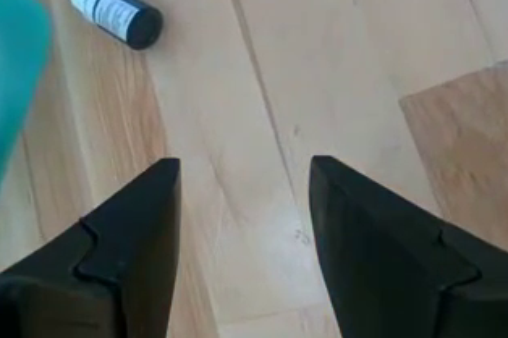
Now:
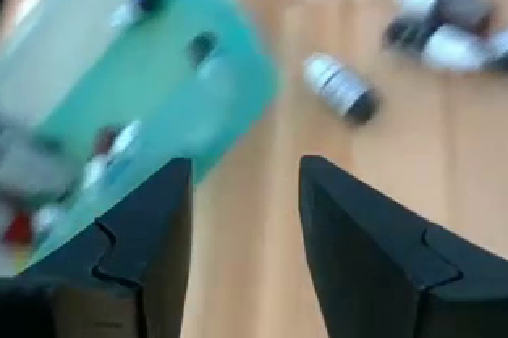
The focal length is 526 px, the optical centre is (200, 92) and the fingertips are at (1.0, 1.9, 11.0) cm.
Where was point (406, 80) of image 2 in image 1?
out of view
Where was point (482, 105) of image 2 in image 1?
out of view
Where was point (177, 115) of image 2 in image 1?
out of view
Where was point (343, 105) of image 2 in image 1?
[118, 30]
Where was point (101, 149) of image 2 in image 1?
out of view
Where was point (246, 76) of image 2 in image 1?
[16, 25]
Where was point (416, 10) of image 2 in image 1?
out of view
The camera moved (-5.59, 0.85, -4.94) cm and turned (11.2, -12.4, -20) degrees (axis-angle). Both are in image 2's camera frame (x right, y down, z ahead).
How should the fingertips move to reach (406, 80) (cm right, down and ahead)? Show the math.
Same point in image 1: out of view, so can't triangulate
Depth by eye ≈ 26.6 cm
Right of the camera = (x - centre x) * depth / focal length = (406 - 200) * 26.6 / 526 = 10.4 cm
Down from the camera = (y - centre y) * depth / focal length = (80 - 92) * 26.6 / 526 = -0.6 cm
Offset = (right, down, depth) - fingertips = (10.4, -0.6, 26.6) - (1.0, 1.9, 11.0) = (9.4, -2.5, 15.6) cm
If I closed now, would that point be between the fingertips? no
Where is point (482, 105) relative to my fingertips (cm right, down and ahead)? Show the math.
Same point in image 1: out of view, so can't triangulate
Depth by eye ≈ 23.8 cm
Right of the camera = (x - centre x) * depth / focal length = (482 - 200) * 23.8 / 526 = 12.8 cm
Down from the camera = (y - centre y) * depth / focal length = (105 - 92) * 23.8 / 526 = 0.6 cm
Offset = (right, down, depth) - fingertips = (12.8, 0.6, 23.8) - (1.0, 1.9, 11.0) = (11.8, -1.3, 12.8) cm
If I closed now, would that point be between the fingertips? no
